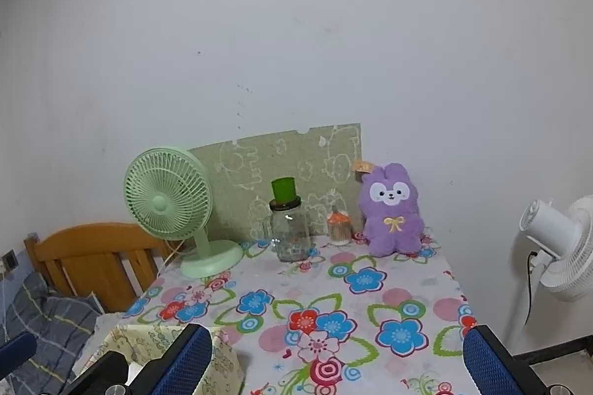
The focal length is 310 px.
Prompt: Find a purple plush bunny. Give the pixel, then the depth in inches.
Response: (391, 211), 25.9 inches

Prompt: Locate a white floor fan and estimate the distance from the camera (inches).
Response: (571, 248), 22.9 inches

